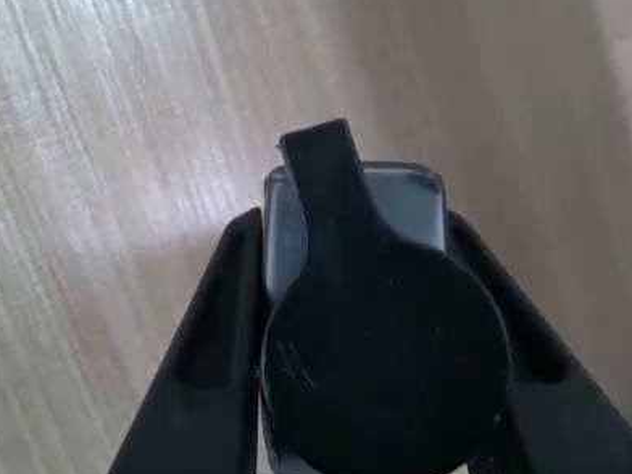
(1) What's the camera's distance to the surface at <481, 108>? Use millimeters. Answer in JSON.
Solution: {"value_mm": 321}
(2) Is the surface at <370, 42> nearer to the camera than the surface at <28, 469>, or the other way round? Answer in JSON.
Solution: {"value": "surface at <28, 469>"}
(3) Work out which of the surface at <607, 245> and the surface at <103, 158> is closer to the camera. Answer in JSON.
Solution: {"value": "surface at <103, 158>"}
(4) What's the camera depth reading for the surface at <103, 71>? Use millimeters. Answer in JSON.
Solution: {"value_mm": 220}
